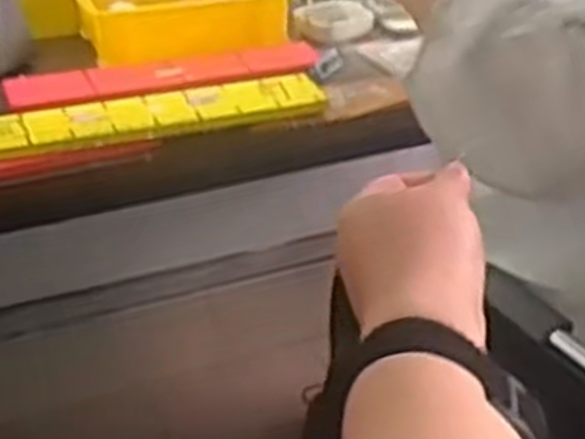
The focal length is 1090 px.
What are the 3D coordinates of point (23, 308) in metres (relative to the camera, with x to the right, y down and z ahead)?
(-0.389, 0.130, 1.624)

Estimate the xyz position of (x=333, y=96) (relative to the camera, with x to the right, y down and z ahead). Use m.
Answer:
(0.043, -0.127, 1.133)

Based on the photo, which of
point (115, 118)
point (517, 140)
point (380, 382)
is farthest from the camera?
point (115, 118)

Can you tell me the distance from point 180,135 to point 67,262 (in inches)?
23.99

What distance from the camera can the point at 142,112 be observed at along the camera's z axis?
3.565 feet

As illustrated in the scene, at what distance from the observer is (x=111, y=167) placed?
3.548ft

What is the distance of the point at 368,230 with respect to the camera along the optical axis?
1.508ft

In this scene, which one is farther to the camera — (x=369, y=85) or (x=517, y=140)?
(x=369, y=85)

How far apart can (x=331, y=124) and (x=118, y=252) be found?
2.162 ft

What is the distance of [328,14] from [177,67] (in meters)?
0.22

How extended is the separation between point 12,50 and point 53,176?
0.24 meters

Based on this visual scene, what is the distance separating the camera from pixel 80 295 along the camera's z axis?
1.68 metres

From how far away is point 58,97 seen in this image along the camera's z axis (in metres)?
1.17

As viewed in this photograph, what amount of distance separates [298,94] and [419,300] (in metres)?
0.72

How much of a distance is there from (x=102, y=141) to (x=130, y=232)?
2.128 ft

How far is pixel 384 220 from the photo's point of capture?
45.6 centimetres

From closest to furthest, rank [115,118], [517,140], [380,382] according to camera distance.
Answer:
[380,382] < [517,140] < [115,118]

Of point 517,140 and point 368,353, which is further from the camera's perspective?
point 517,140

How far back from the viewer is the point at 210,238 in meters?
1.79

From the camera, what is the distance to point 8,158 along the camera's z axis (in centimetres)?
102.9

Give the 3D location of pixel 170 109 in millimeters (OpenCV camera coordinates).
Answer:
(-120, -108, 1097)

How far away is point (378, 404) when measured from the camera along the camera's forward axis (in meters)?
0.36
